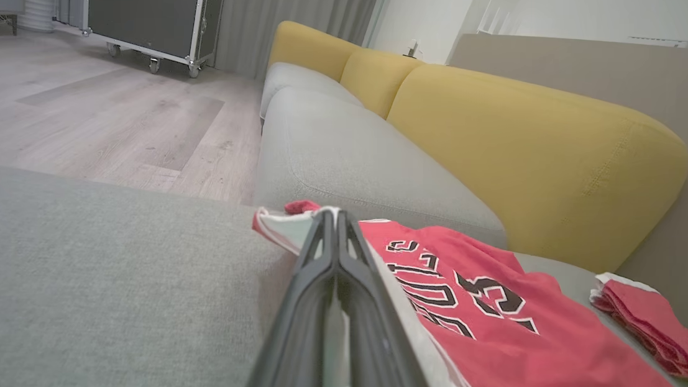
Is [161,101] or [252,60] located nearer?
[161,101]

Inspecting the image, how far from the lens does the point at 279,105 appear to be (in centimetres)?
115.1

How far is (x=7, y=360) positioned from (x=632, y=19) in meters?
1.78

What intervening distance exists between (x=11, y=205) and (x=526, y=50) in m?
1.58

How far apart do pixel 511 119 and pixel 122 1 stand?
2.42 m

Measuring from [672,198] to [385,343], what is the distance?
38.44 inches

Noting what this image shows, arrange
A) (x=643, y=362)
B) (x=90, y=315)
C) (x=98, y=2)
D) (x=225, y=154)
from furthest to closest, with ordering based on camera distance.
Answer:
(x=98, y=2)
(x=225, y=154)
(x=643, y=362)
(x=90, y=315)

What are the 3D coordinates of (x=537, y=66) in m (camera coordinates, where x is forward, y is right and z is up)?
(1.193, 0.756, 0.496)

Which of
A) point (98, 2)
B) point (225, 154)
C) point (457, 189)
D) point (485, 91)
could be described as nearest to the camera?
point (457, 189)

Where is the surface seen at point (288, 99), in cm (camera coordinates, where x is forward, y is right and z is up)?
(118.6, -21.8, 36.9)

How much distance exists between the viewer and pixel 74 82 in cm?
147.7

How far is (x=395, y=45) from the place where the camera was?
99.10 inches

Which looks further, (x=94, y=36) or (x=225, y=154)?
(x=94, y=36)

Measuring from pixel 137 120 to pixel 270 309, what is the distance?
4.926 feet

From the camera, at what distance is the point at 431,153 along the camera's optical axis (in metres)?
1.18

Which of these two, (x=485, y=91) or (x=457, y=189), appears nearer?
(x=457, y=189)

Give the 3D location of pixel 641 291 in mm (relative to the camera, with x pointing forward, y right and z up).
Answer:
(411, 409, -134)

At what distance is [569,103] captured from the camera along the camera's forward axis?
74.9 centimetres

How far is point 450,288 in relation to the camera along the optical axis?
0.983 feet

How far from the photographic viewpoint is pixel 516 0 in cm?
168.7

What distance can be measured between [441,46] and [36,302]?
6.844 ft

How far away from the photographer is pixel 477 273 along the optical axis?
1.109 ft

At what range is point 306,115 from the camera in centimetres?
94.7
